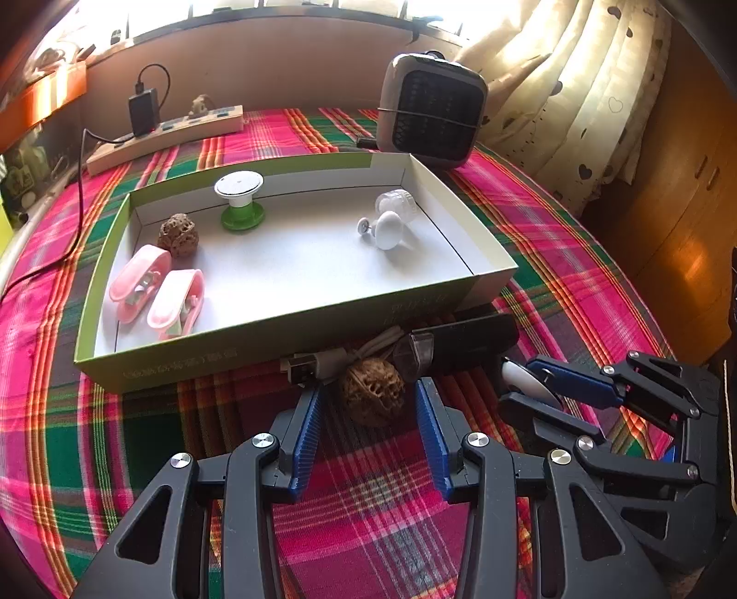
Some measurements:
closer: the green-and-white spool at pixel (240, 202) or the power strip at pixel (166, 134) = green-and-white spool
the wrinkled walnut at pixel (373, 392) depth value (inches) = 4.2
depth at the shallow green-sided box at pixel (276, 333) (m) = 0.112
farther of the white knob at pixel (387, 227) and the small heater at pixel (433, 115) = small heater
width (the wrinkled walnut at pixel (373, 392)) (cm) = 2.6
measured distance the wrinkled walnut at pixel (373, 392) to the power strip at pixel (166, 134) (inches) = 16.2
